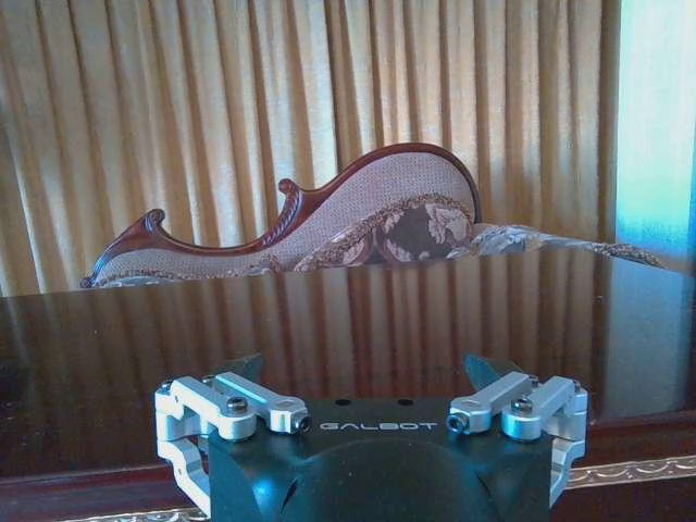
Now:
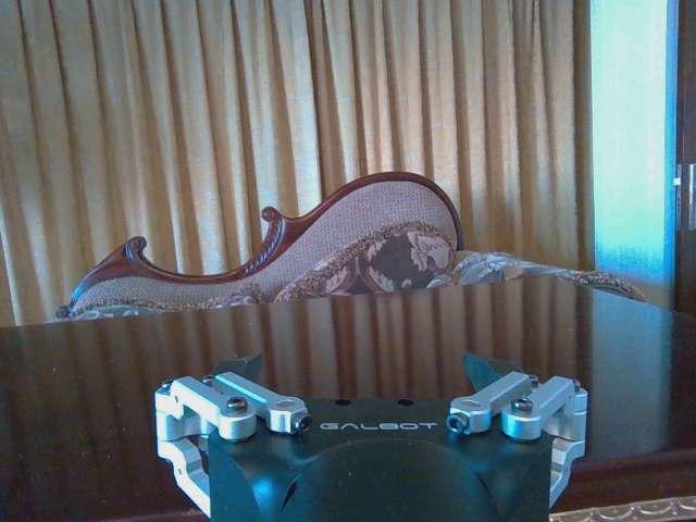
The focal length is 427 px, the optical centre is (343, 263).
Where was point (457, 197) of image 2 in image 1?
[475, 169]
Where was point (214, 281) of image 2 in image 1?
[232, 253]
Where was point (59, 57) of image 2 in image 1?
[73, 26]
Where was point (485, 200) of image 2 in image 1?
[504, 172]
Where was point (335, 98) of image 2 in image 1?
[351, 67]
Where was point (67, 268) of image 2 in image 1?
[88, 240]
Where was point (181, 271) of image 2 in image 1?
[198, 243]
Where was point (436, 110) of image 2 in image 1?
[455, 79]
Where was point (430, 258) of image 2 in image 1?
[447, 230]
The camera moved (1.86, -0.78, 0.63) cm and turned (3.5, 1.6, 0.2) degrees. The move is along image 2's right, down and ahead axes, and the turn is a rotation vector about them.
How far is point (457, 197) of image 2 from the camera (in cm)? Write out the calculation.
Same point in image 1: (475, 169)
Lens distortion: small
Without the rotation = (475, 169) rotated by (-3.5, -1.6, -0.2) degrees = (460, 196)
Shift in x = 460 - 457 = 3 px, too small to triangulate
Depth ≈ 238.0 cm
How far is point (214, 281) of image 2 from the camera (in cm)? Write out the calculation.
Same point in image 1: (232, 253)
Lens distortion: small
Without the rotation = (232, 253) rotated by (-3.5, -1.6, -0.2) degrees = (219, 280)
Shift in x = 219 - 214 = 5 px, too small to triangulate
Depth ≈ 176.4 cm
